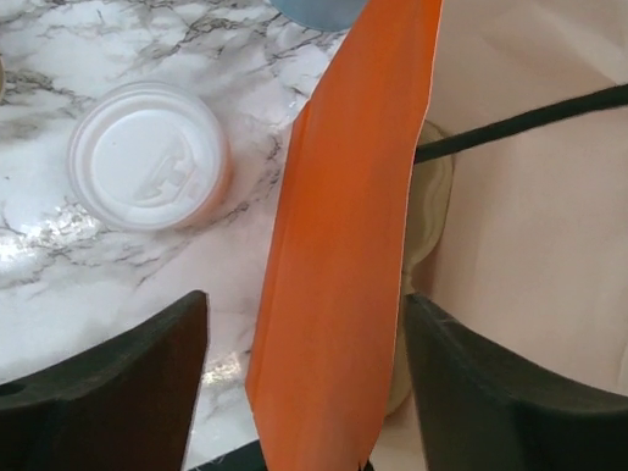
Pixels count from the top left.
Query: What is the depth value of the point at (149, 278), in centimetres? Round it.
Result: Around 35 centimetres
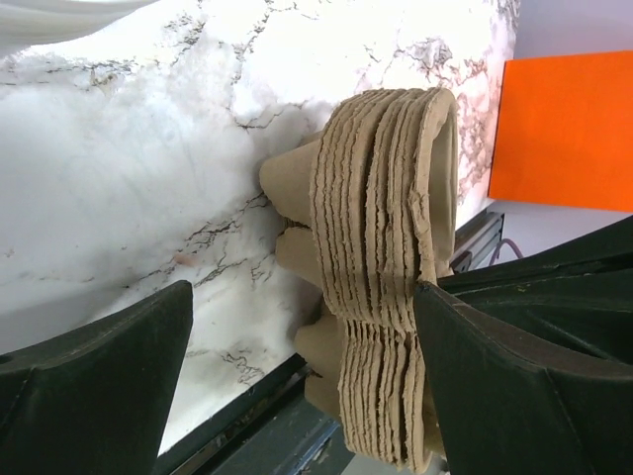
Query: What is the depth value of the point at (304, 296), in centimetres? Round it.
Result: Around 26 centimetres
